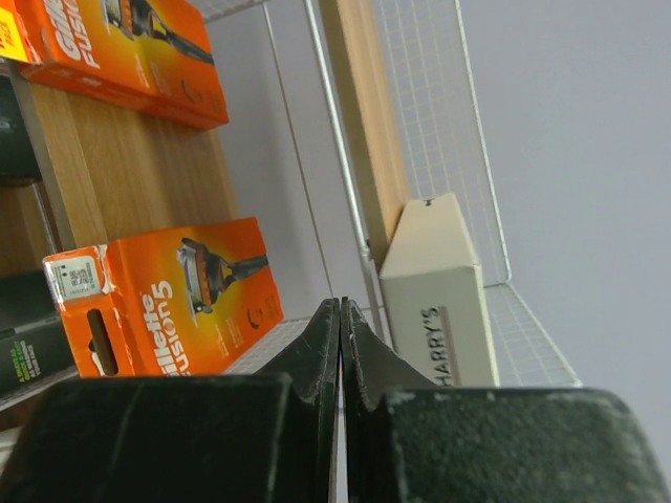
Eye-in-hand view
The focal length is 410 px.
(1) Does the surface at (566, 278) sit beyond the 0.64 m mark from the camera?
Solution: No.
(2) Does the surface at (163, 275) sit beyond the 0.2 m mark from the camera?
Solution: Yes.
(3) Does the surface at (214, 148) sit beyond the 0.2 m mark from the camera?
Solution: Yes.
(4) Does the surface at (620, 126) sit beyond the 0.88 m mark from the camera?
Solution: No.
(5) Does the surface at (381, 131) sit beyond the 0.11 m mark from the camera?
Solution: Yes.
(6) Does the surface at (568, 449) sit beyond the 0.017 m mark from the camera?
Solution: Yes.
